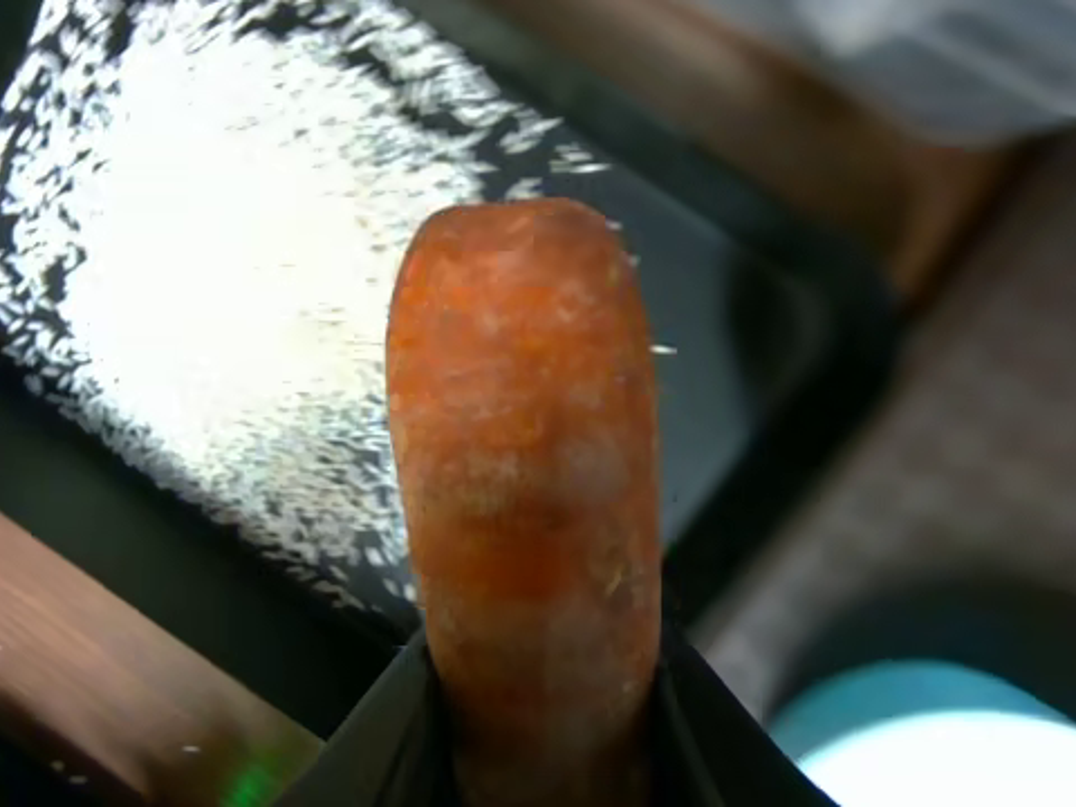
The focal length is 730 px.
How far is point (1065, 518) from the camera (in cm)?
20.0
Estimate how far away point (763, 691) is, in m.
0.222
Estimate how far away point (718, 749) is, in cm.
6.2
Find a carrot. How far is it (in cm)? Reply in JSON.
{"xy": [521, 362], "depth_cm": 6.6}
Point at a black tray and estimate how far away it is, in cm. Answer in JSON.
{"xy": [765, 294], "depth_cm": 20.2}
